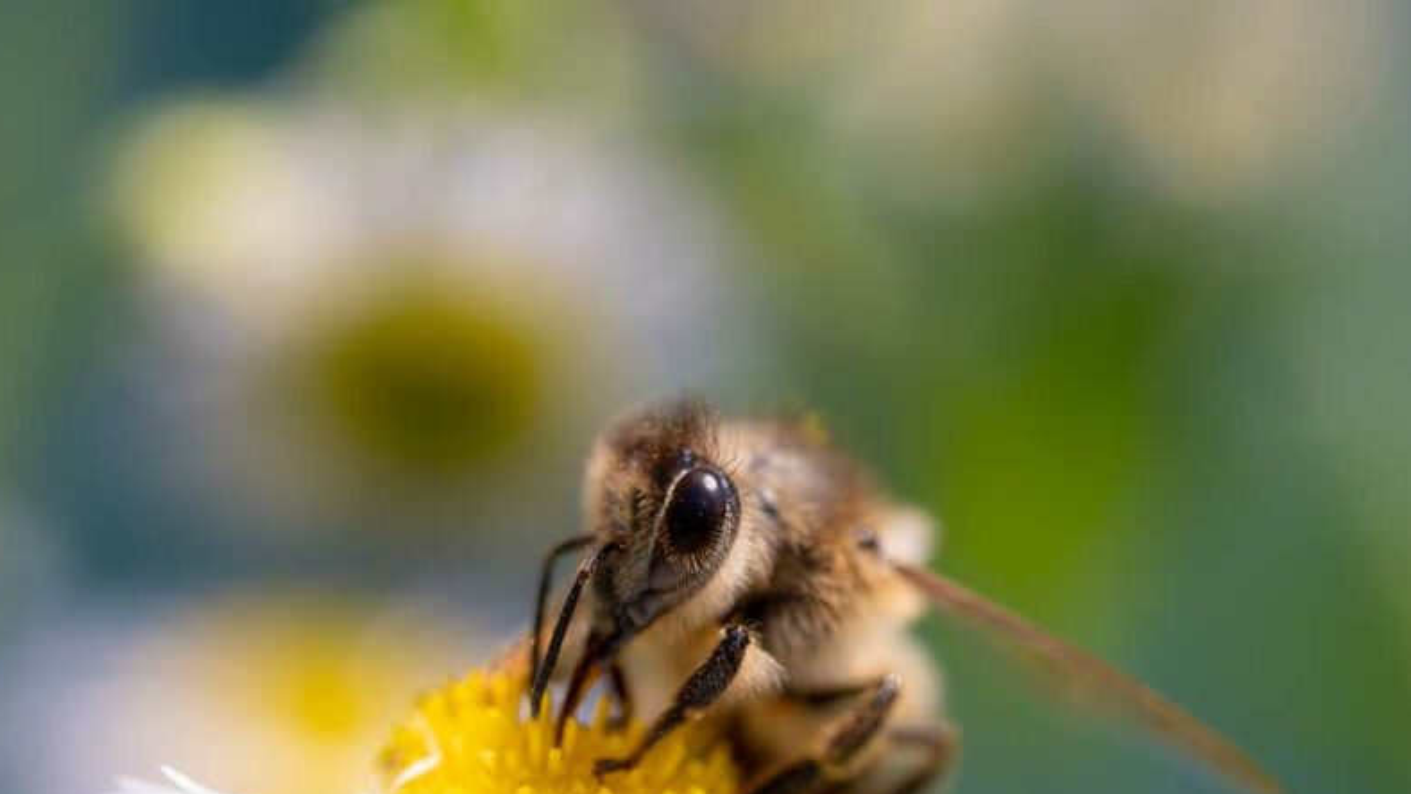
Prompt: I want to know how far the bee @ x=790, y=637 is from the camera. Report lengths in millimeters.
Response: 70 millimeters.

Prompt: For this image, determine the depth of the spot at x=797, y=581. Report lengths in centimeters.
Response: 7.0 centimeters.

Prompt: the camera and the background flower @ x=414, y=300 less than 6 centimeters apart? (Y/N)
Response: N.

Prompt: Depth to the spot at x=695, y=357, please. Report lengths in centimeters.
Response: 11.1 centimeters.

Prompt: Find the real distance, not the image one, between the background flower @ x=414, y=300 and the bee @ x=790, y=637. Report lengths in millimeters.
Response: 42 millimeters.

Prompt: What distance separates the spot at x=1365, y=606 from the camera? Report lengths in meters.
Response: 0.104 meters.

